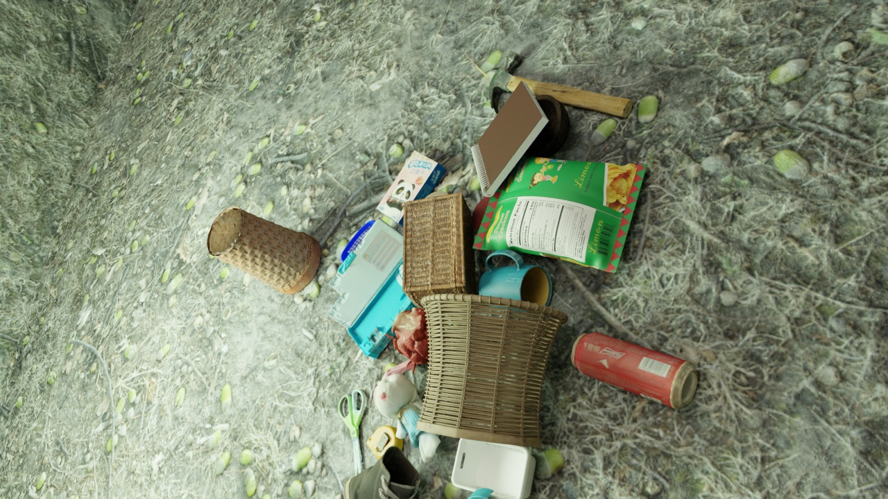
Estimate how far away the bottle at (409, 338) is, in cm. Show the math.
Edge pixels: (414, 307), (404, 373)
True size parallel to the image plane ≈ 11.7 cm
Apparent size = √((414 − 404)² + (373 − 307)²) = 67 px
Focal length ≈ 640 px
Depth = focal length × true size / apparent size = 640 × 11.7 / 67 = 111.8 cm
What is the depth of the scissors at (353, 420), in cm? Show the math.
Edge pixels: (360, 389), (355, 474)
True size parallel to the image plane ≈ 16.2 cm
Apparent size = √((360 − 355)² + (474 − 389)²) = 85 px
Depth = focal length × true size / apparent size = 640 × 16.2 / 85 = 122.0 cm
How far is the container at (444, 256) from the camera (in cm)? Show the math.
Edge pixels: (420, 199), (420, 306)
True size parallel to the image plane ≈ 19.4 cm
Apparent size = 306 − 199 = 107 px
Depth = focal length × true size / apparent size = 640 × 19.4 / 107 = 116.0 cm
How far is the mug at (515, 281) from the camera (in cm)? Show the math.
Edge pixels: (480, 277), (552, 289)
True size parallel to the image plane ≈ 12.3 cm
Apparent size = √((552 − 480)² + (289 − 277)²) = 73 px
Depth = focal length × true size / apparent size = 640 × 12.3 / 73 = 107.8 cm
